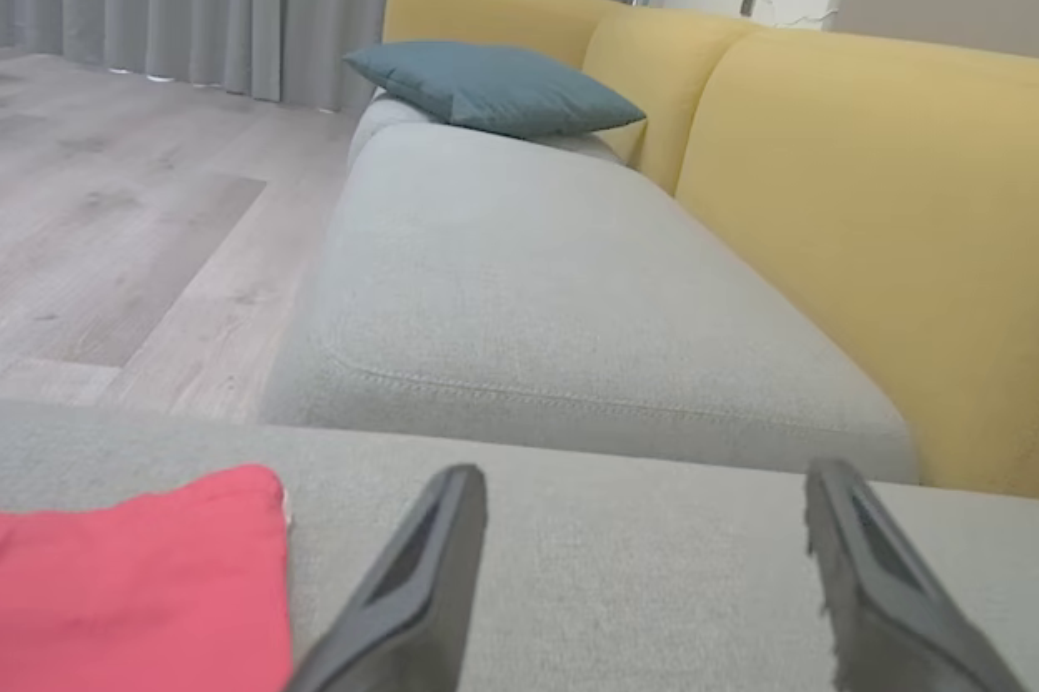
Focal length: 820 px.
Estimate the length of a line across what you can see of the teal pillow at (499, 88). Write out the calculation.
True size ≈ 64.8 cm
Edge pixels: (345, 59), (642, 116)
Size in the image = sqrt((642 - 345)^2 + (116 - 59)^2) = 302 px
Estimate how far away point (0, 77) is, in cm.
257.6
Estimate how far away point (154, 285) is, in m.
1.418
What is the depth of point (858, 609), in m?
0.082
